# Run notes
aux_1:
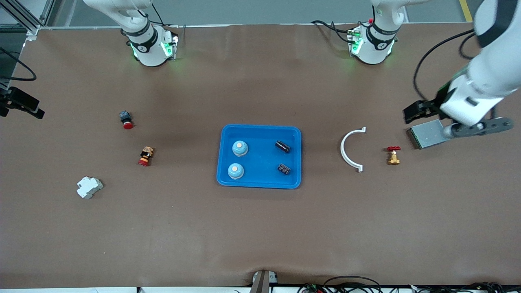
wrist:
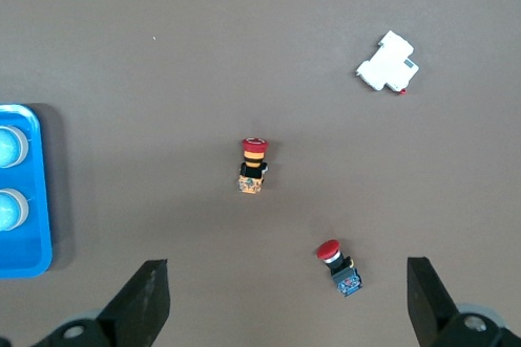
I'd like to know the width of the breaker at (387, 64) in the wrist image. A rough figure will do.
8 centimetres.
